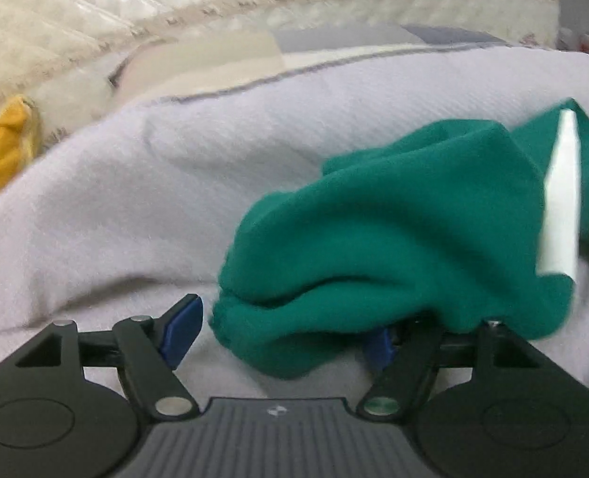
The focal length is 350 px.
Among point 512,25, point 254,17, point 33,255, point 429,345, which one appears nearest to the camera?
point 429,345

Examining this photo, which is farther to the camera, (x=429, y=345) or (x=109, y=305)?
(x=109, y=305)

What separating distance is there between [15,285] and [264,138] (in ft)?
0.720

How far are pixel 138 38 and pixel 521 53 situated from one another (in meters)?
0.559

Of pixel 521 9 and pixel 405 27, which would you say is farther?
pixel 521 9

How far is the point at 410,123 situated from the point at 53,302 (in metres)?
0.289

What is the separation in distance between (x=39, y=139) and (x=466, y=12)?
864mm

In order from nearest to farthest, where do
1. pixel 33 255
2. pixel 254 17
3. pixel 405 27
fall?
pixel 33 255, pixel 405 27, pixel 254 17

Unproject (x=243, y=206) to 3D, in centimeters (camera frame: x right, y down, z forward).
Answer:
(-3.3, -2.1, 22.4)

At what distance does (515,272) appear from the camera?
3.98 inches

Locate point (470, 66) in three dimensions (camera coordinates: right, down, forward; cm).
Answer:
(17.1, -16.1, 27.5)

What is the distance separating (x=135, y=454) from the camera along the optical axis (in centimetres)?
5.0

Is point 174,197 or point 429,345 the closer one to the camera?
point 429,345

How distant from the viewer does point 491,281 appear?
0.335 ft

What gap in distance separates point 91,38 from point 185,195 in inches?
17.81

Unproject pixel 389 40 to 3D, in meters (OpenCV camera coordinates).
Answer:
(0.118, -0.238, 0.365)

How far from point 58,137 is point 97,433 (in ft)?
2.096

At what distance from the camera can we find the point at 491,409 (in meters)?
0.058

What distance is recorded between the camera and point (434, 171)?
10.0cm

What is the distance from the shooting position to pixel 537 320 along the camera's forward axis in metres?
0.104

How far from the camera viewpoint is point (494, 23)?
0.570 m

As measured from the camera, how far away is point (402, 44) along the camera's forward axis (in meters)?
0.355

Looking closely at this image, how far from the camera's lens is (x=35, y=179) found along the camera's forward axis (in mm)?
207
